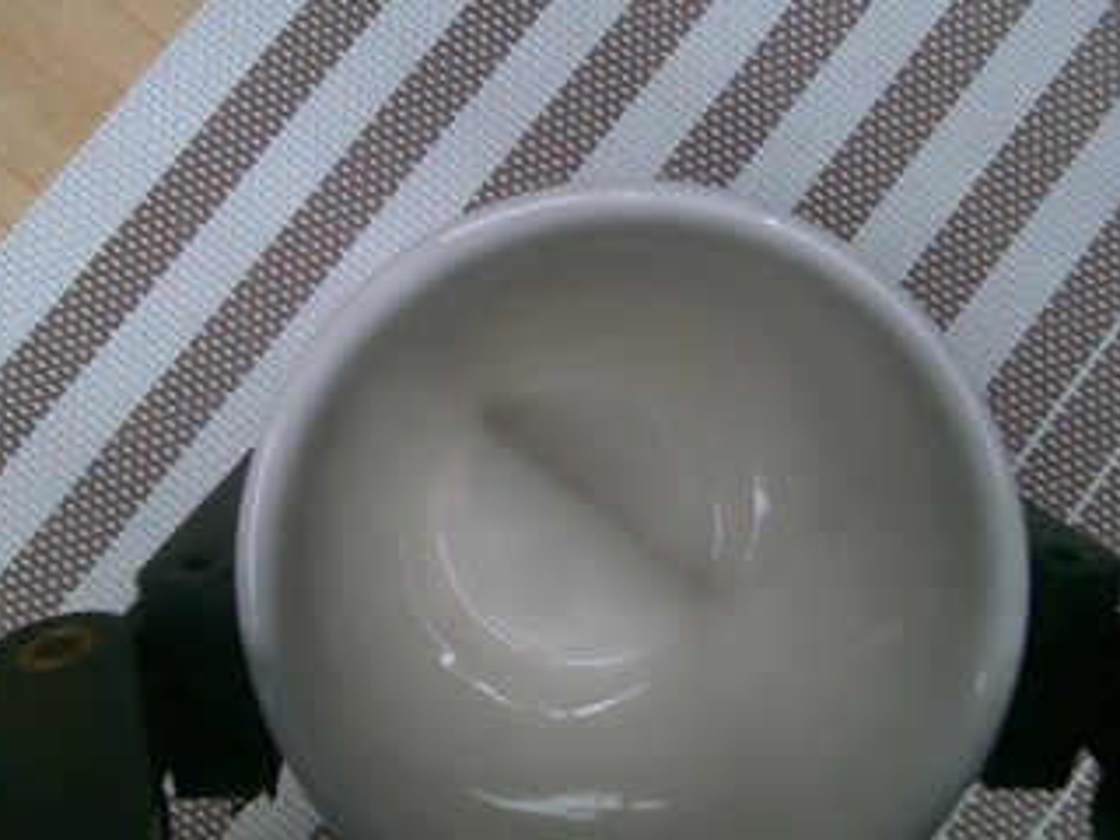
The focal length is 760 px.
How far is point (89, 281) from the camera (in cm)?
13.2
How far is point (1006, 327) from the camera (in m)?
0.132
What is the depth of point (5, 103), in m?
0.134
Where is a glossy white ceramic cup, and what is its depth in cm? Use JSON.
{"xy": [631, 586], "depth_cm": 9.4}
